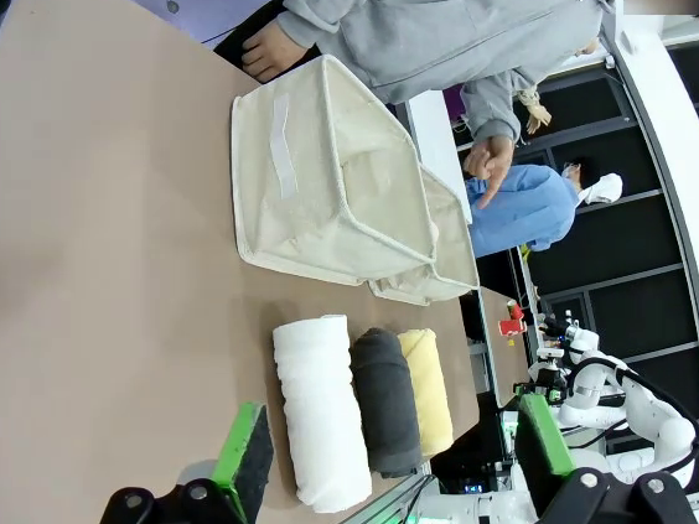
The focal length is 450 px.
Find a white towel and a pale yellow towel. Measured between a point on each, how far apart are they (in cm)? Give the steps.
White towel: pixel (321, 409), depth ~ 44.4 cm
Pale yellow towel: pixel (428, 390), depth ~ 72.4 cm
Gap across the image ~ 14.2 cm
Depth gap = 72.4 - 44.4 = 28.0 cm
Straight-line distance = sqrt(gap across the image**2 + depth gap**2) = sqrt(14.2**2 + 28.0**2) = 31.4 cm
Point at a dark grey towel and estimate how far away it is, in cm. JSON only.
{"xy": [388, 400], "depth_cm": 59.0}
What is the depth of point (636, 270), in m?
4.050
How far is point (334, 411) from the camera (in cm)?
45.1
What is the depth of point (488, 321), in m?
2.228
